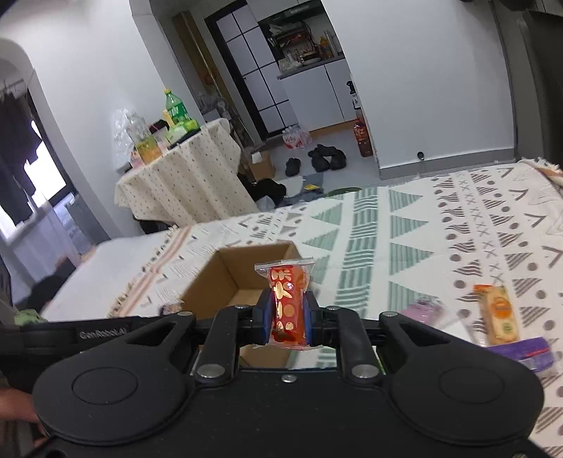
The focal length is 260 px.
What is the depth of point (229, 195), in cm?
103.3
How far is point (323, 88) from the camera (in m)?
2.31
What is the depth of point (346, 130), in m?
2.44
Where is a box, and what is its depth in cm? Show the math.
Pixel: (263, 169)
Opposite edges: (251, 170), (271, 162)
Size in the image = sqrt((271 - 251)^2 + (170 - 162)^2) = 22 px
Real size ≈ 17.7 cm
Depth = focal length * real size / size in the image = 260 * 17.7 / 22 = 209.2 cm
